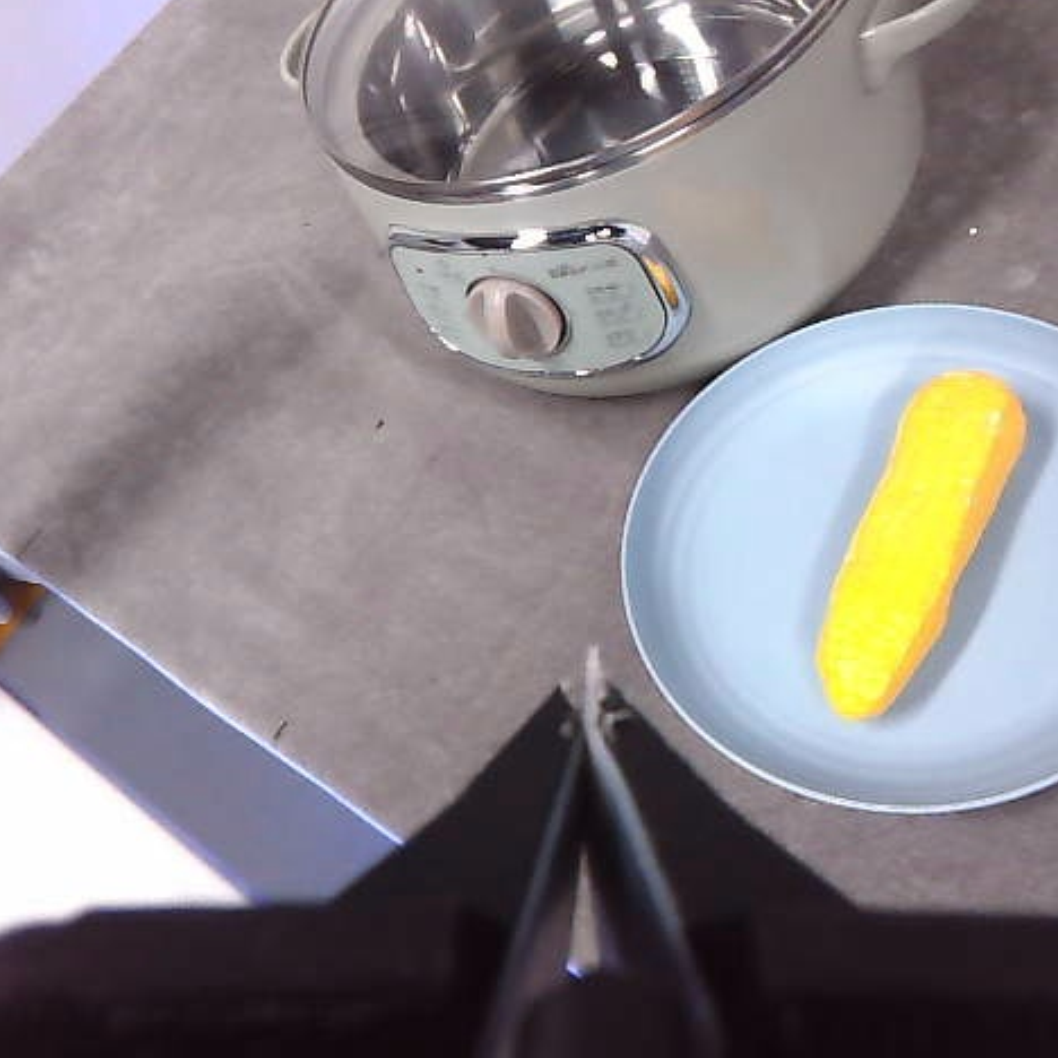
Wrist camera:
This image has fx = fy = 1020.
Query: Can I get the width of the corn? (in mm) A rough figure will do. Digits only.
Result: 38
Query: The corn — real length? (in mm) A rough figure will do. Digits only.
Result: 131
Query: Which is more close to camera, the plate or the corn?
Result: corn
